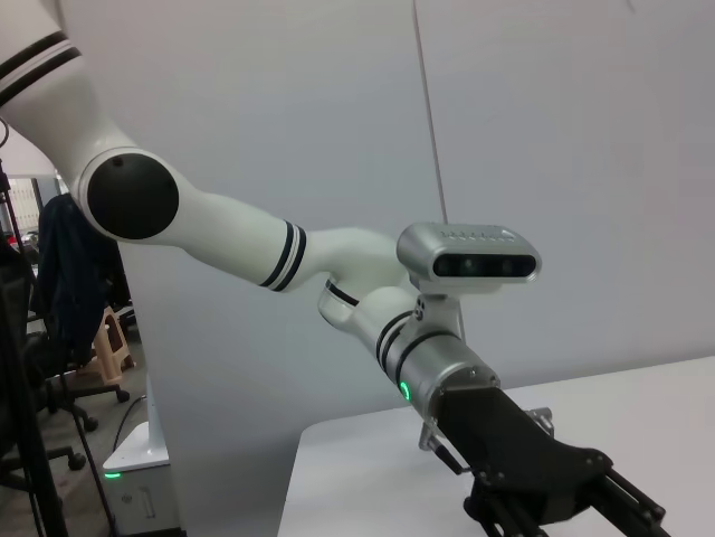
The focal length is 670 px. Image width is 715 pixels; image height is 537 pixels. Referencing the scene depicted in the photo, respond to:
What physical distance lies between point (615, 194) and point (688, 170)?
93 mm

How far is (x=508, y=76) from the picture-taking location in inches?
32.28

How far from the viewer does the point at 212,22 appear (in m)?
0.80

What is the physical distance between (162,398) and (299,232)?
16.92 inches

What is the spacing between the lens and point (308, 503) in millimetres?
666

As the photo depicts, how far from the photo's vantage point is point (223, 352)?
0.88 meters

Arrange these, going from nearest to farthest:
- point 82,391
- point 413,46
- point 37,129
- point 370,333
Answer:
point 37,129
point 370,333
point 413,46
point 82,391

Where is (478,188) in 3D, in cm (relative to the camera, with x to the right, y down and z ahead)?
(14.1, -10.2, 84.3)

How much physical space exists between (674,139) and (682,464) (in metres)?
0.41

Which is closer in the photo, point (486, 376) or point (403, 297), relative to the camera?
point (486, 376)

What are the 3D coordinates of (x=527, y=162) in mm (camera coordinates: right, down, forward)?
(201, -133, 838)

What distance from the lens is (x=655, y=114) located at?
0.83m

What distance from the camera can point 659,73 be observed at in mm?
821

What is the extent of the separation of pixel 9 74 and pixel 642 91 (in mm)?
688

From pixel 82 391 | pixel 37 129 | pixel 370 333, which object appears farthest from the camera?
pixel 82 391

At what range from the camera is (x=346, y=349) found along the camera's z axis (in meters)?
0.88

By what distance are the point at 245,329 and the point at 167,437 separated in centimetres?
17.9

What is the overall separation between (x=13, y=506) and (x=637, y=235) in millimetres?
2307

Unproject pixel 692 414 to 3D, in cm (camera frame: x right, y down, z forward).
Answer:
(34.0, 15.0, 71.0)

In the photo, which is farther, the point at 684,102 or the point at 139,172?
the point at 684,102

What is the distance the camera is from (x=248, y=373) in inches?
34.71

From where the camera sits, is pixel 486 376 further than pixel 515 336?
No

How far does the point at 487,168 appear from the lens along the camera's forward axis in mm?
839
